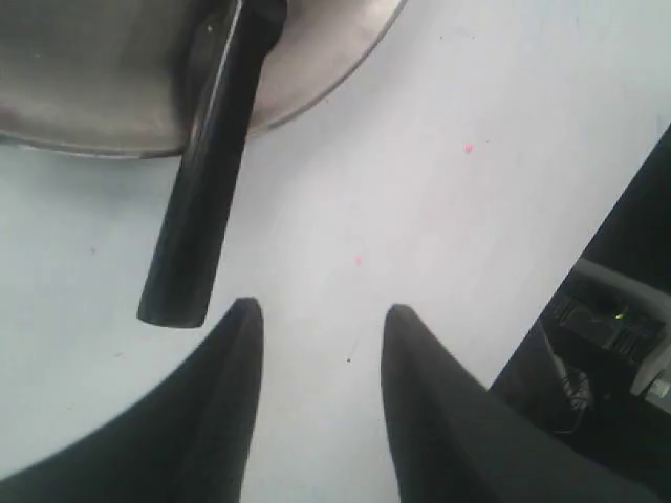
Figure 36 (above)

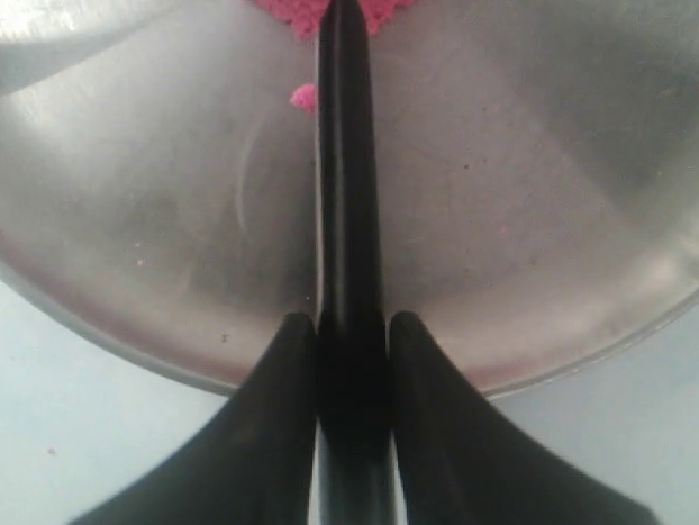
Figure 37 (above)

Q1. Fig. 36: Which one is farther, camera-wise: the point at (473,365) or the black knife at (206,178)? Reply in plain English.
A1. Checking the point at (473,365) against the black knife at (206,178), the farther from the camera turns out to be the point at (473,365).

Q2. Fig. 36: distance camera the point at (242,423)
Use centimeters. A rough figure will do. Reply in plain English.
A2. The distance between the lens and the point at (242,423) is 7cm.

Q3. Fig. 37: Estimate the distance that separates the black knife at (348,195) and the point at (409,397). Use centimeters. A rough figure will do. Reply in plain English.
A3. The direct distance between the black knife at (348,195) and the point at (409,397) works out to 6cm.

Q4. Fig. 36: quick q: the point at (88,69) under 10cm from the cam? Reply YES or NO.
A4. NO

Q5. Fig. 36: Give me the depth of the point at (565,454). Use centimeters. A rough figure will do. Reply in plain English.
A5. The camera is separated from the point at (565,454) by 7cm.

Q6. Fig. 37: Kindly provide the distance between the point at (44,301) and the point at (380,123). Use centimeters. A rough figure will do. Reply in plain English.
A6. Straight-line distance, the point at (44,301) to the point at (380,123): 10cm.

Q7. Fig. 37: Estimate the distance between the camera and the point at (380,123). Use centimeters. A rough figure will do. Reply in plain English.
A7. The point at (380,123) appears at a camera distance of 15cm.

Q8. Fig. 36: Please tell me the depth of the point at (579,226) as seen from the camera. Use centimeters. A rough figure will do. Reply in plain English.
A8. The point at (579,226) is at a depth of 46cm.

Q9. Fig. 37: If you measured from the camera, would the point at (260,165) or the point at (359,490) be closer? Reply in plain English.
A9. Of the point at (260,165) and the point at (359,490), the shallower in depth is the point at (359,490).

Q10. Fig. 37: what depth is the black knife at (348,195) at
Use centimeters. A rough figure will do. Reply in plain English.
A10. The black knife at (348,195) appears at a camera distance of 13cm.

